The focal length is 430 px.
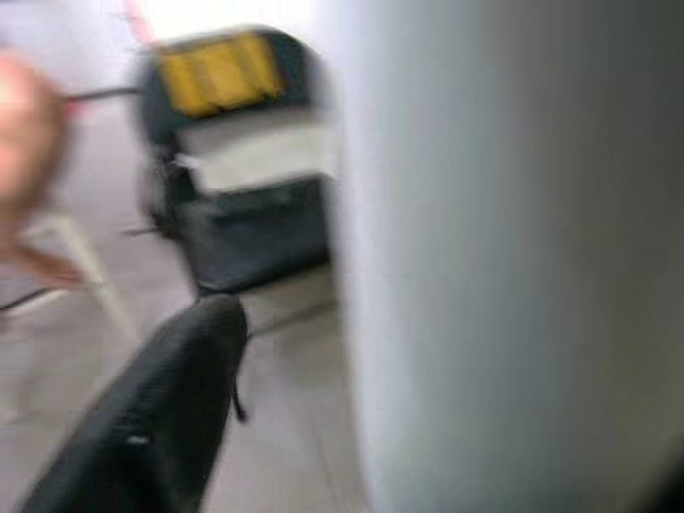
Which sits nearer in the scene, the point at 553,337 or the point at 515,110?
the point at 515,110

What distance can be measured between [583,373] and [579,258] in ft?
0.066

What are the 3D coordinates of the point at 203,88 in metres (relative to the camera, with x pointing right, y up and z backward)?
(-0.297, 0.339, -0.882)

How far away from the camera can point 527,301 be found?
64 mm

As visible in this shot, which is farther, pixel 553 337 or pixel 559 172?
pixel 553 337

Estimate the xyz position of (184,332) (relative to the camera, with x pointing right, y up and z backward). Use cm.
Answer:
(-3.0, -1.5, -8.0)

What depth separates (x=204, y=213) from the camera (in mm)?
927

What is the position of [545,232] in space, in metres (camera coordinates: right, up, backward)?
(0.028, 0.003, -0.060)

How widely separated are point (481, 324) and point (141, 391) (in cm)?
5.4

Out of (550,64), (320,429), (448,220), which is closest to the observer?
(550,64)

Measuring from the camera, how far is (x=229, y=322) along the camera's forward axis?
96 mm

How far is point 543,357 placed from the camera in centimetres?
6.7

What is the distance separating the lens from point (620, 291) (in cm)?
6.1

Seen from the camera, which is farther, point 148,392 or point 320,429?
point 320,429

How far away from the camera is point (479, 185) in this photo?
0.055 m

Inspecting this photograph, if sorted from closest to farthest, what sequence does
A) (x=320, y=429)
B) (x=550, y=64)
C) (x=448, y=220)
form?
1. (x=550, y=64)
2. (x=448, y=220)
3. (x=320, y=429)

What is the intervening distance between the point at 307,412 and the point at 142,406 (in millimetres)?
956

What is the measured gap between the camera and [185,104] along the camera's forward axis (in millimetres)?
885

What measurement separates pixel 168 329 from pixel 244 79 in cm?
92.9

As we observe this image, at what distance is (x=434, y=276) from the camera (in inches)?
2.65

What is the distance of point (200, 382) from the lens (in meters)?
0.077

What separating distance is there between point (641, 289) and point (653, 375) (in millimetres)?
15
